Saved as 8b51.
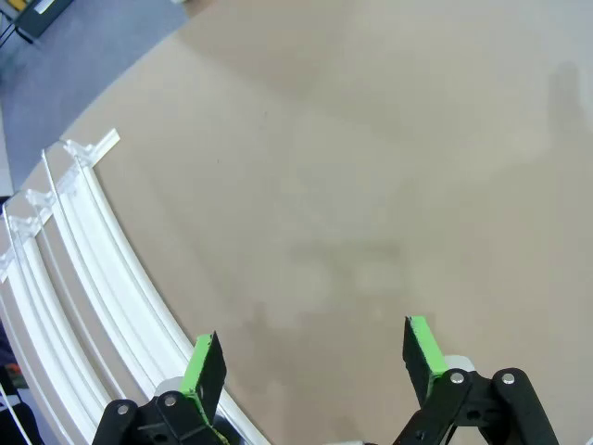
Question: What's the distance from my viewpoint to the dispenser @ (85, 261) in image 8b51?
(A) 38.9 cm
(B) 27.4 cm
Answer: B

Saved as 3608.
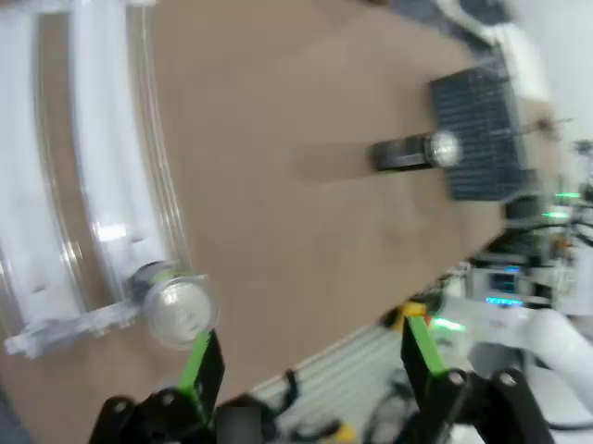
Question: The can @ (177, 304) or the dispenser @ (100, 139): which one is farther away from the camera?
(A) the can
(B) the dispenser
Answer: B

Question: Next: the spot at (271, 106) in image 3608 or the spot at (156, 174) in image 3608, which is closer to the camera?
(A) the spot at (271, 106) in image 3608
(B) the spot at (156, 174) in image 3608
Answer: B

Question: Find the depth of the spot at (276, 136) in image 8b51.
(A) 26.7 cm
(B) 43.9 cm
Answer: A

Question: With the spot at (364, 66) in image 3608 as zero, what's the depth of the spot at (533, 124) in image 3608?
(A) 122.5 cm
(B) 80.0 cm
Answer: A

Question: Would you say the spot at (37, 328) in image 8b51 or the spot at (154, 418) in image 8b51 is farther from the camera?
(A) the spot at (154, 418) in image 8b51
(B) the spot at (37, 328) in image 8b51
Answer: B

